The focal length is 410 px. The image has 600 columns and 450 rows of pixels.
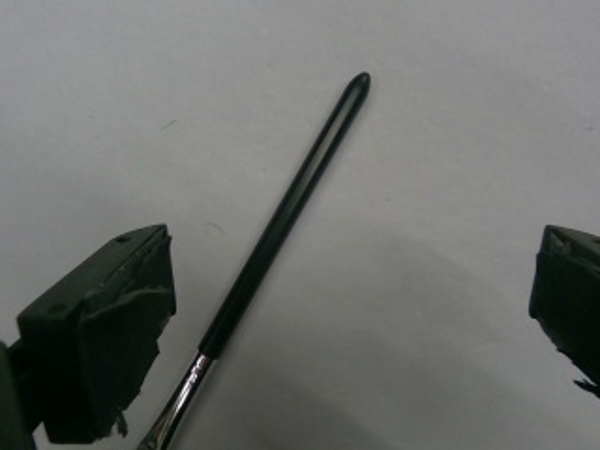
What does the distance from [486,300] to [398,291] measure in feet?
0.096

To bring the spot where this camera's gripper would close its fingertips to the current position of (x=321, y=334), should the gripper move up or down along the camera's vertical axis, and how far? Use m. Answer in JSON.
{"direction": "down", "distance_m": 0.030}

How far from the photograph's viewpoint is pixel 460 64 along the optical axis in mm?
137

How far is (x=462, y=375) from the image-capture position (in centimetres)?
13.2

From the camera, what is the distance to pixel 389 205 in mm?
135

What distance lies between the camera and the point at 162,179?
13.8 centimetres

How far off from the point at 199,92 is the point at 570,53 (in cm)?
12.8

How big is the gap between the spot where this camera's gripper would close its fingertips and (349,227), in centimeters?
2.4

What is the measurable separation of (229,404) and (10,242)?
0.299 feet

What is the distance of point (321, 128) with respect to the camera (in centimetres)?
13.7

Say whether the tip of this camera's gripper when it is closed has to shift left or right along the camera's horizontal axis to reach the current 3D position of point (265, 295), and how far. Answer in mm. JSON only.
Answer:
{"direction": "left", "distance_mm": 24}

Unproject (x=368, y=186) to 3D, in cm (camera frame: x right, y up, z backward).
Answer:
(2.3, 1.3, -13.6)

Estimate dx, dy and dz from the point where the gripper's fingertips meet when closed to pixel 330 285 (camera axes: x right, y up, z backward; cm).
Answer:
(-0.2, -1.4, -2.3)

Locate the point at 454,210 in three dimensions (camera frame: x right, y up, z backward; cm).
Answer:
(5.2, 0.5, -13.4)

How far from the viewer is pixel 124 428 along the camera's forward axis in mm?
134

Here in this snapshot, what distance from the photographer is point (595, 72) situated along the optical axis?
0.135 metres

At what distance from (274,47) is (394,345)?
0.108 meters

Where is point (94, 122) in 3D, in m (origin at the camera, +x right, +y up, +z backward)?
(-0.069, 0.035, -0.140)

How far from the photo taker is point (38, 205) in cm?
13.9

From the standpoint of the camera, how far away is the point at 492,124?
135mm

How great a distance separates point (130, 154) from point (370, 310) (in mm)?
96
